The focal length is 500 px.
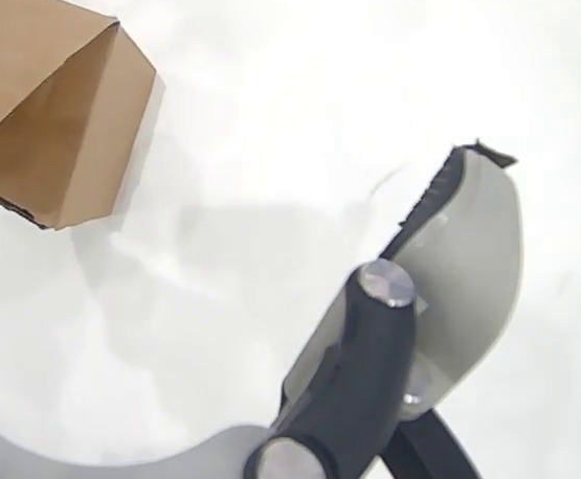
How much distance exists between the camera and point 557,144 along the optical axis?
0.258 m

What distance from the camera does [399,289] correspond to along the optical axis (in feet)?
0.287

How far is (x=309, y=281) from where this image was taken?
0.843ft

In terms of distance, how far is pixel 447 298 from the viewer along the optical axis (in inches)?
3.50

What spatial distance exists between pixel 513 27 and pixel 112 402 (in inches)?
10.29

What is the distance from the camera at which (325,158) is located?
0.824 feet

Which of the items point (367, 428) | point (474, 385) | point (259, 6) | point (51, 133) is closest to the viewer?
point (367, 428)

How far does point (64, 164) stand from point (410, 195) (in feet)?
0.521

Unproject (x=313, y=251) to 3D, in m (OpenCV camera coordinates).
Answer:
(0.008, 0.006, 0.256)

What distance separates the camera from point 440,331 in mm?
90

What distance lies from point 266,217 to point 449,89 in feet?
0.337

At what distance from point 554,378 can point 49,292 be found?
23.6 centimetres

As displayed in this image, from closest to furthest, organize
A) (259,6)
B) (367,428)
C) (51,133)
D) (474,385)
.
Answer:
(367,428)
(51,133)
(259,6)
(474,385)

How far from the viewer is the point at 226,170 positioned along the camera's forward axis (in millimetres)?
248

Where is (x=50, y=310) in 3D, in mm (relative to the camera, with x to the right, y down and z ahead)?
(-123, 41, 249)

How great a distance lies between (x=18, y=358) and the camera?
0.251m

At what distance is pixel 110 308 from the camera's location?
0.826 feet

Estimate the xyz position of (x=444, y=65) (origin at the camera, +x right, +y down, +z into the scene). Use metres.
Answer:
(0.069, -0.079, 0.250)

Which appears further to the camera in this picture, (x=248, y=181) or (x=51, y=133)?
(x=248, y=181)

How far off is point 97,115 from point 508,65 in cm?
18.8

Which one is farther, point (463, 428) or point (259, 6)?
point (463, 428)

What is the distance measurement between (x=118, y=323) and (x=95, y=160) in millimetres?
97

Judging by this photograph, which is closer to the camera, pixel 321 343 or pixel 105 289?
pixel 321 343
